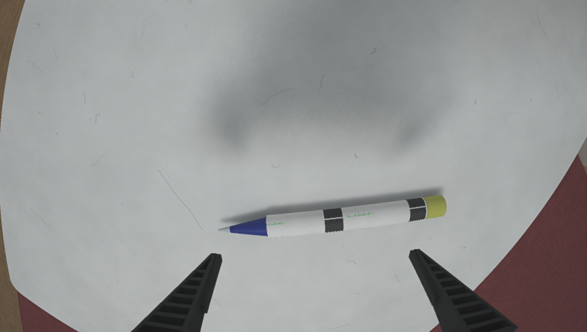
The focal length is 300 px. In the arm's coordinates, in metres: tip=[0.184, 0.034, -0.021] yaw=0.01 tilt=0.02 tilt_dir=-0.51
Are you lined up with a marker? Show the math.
Marker: at (342, 218)
Spot straight below the gripper: (308, 189)
Offset right in the image ~ 0.021 m
Offset up in the image ~ -0.013 m
Image right, in the arm's axes = (cos(yaw), sin(yaw)) = (cos(0.01), sin(0.01)) = (1.000, 0.010)
Image up, in the arm's axes = (-sin(yaw), cos(yaw)) = (-0.010, 1.000)
Move = offset right * image right + offset up * image up = 0.021 * (1.000, 0.010) + (-0.013) * (-0.010, 1.000) = (0.021, -0.013) m
New position = tip + move = (0.184, 0.034) + (0.021, -0.013) = (0.205, 0.021) m
Distance to move = sqrt(0.021**2 + (-0.013)**2) = 0.025 m
Lined up (within 0.02 m)? 0.025 >= 0.02, so no
